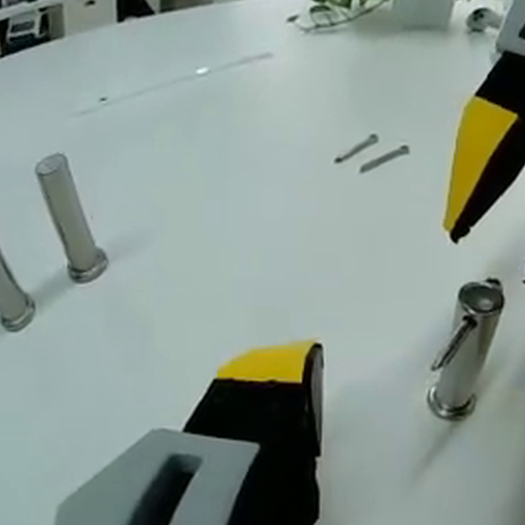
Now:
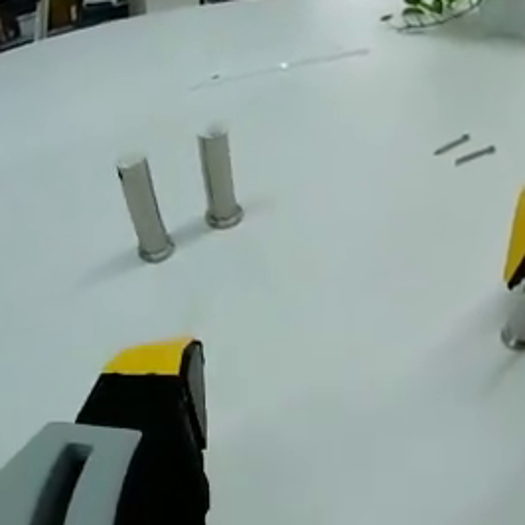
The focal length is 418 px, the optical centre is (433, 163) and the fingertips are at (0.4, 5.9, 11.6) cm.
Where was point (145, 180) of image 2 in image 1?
out of view
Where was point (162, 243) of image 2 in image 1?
[21, 306]
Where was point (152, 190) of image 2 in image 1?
out of view
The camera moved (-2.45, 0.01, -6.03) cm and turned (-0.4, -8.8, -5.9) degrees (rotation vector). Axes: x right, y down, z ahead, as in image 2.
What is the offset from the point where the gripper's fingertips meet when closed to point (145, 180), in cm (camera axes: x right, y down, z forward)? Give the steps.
Same point in image 1: out of view, so can't triangulate
Depth ≈ 18.5 cm
Right of the camera ≈ -15.5 cm
Down from the camera ≈ 0.9 cm
From the fingertips = (right, down, depth) − fingertips = (-15.5, 0.9, 18.5) − (0.4, 5.9, 11.6) = (-15.9, -5.0, 6.9) cm
Is that point where the fingertips would close? no
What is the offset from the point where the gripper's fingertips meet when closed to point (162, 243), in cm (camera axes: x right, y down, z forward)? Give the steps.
Same point in image 1: (21, 306)
Lens distortion: too large to triangulate
Depth ≈ 20.6 cm
Right of the camera ≈ -16.0 cm
Down from the camera ≈ 4.7 cm
From the fingertips = (right, down, depth) − fingertips = (-16.0, 4.7, 20.6) − (0.4, 5.9, 11.6) = (-16.4, -1.2, 9.0) cm
Is that point where the fingertips would close? no
